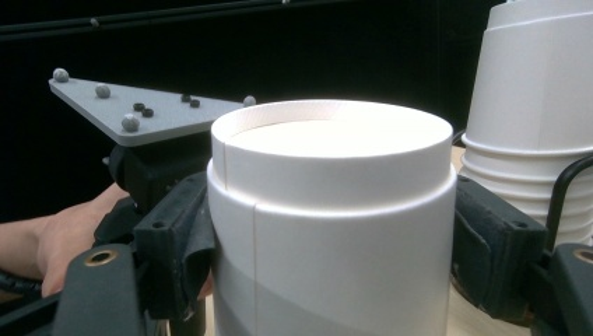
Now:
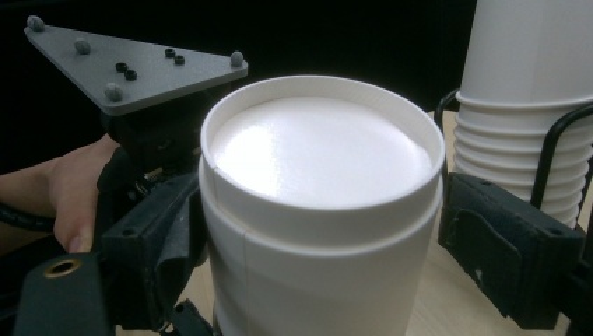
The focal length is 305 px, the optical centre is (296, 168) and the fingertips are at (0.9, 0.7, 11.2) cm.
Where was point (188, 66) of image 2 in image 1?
[202, 108]
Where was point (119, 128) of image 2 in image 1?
[129, 165]
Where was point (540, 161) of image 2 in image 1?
[550, 207]
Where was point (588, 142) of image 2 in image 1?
out of view
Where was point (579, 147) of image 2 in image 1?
[588, 195]
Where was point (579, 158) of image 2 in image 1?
[589, 205]
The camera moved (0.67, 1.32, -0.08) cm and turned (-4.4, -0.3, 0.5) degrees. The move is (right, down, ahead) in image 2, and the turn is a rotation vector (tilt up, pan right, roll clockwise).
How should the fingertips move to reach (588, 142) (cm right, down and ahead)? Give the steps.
Same point in image 1: out of view, so can't triangulate
Estimated depth ~ 18.9 cm
Right of the camera = (x - centre x) * depth / focal length = (588 - 296) * 18.9 / 305 = 18.1 cm
Down from the camera = (y - centre y) * depth / focal length = (142 - 168) * 18.9 / 305 = -1.6 cm
From the fingertips = (right, down, depth) - fingertips = (18.1, -1.6, 18.9) - (0.9, 0.7, 11.2) = (17.2, -2.3, 7.7) cm
Would closing now pinch that exact spot? no
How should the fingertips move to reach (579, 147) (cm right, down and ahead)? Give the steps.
Same point in image 1: (588, 195)
Lens distortion: small
With the camera's turn undone = (588, 195) rotated by (4.4, 0.3, -0.5) degrees = (590, 169)
Disparity in y = 169 - 147 = 22 px
Pixels from centre = 169 - 168 = 1 px
Depth = (focal length * move down - pixels from centre * move ahead) / disparity = (305 * 1.32 - 1 * (-0.08)) / 22 = (402.6 - (-0.08)) / 22 = 402.68 / 22 = 18.3 cm
Right of the camera ~ 17.2 cm
Down from the camera ~ -1.2 cm
From the fingertips = (right, down, depth) - fingertips = (17.2, -1.2, 18.3) - (0.9, 0.7, 11.2) = (16.3, -1.9, 7.1) cm
Would closing now pinch that exact spot? no
